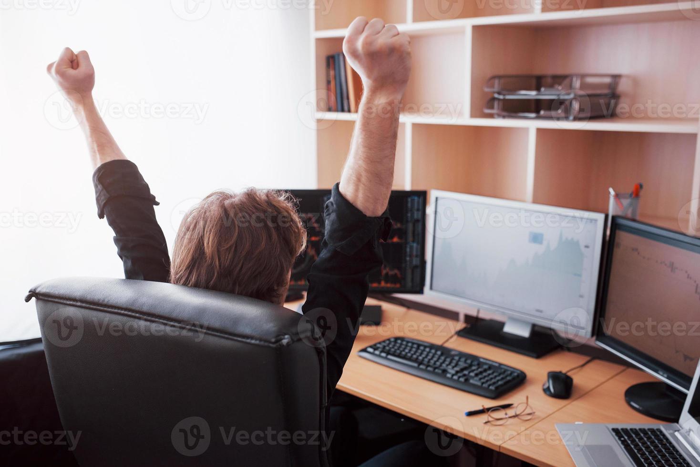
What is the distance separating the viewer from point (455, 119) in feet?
6.97

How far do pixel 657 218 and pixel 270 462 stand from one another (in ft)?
5.55

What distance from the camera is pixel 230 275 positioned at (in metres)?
0.95

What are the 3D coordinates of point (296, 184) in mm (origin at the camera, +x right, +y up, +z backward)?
(-238, 217, -2674)

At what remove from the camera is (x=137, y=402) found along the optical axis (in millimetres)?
830

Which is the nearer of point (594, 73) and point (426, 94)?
point (594, 73)

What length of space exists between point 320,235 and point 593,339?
996 millimetres

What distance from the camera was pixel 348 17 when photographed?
8.38 feet

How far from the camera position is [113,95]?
200 cm

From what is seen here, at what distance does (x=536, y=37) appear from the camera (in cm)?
222

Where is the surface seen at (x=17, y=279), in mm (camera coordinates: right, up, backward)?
(-1009, -141, -1827)

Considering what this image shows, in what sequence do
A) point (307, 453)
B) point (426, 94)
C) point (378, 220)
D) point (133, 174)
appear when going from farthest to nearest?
point (426, 94) → point (133, 174) → point (378, 220) → point (307, 453)

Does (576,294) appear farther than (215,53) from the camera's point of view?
No

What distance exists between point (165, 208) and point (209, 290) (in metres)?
1.47

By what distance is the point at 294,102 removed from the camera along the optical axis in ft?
8.56

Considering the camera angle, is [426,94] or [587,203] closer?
[587,203]

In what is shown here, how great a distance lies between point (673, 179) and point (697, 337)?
67cm

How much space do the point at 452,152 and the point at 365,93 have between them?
5.13 ft

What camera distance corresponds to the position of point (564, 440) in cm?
141

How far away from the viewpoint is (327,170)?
8.82 feet

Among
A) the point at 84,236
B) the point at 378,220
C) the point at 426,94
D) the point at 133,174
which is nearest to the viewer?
the point at 378,220

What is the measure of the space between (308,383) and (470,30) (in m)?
1.61

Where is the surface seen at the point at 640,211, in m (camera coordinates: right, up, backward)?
(0.99, 0.07, -2.05)
